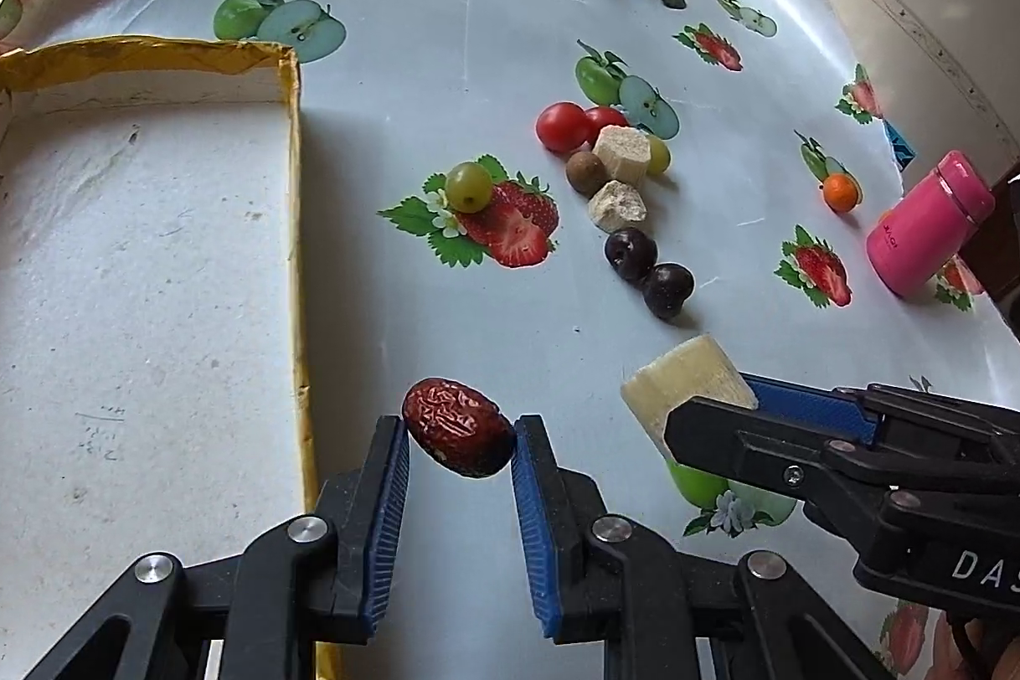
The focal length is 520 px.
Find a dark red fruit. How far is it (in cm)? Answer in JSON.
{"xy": [452, 423], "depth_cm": 10.8}
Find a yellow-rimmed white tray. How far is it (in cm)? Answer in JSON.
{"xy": [75, 389], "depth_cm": 15.9}
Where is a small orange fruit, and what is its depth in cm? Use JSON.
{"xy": [839, 188], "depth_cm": 35.4}
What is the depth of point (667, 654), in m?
0.047
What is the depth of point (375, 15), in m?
0.309
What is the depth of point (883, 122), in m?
0.436
